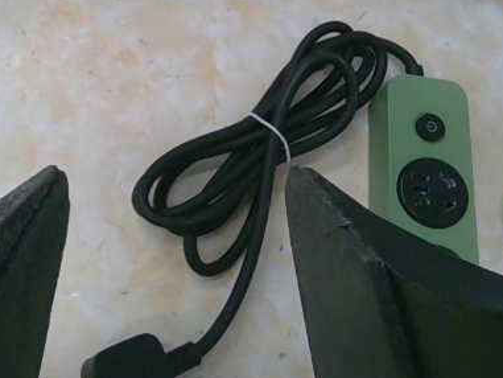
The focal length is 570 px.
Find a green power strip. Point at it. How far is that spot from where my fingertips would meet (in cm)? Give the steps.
Where the fingertips would meet: at (180, 183), depth ≈ 14.9 cm
Green power strip: at (423, 179), depth ≈ 29.2 cm
Forward = object depth - fingertip depth = 29.2 - 14.9 = 14.3 cm
Right of the fingertips ≈ 12.0 cm
Down from the fingertips ≈ 1.8 cm
Distance = √(forward² + right² + down²) = √(14.3² + 12.0² + 1.8²) = 18.8 cm
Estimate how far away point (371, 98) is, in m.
0.33
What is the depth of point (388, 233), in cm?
10.1
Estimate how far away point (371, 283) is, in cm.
8.4
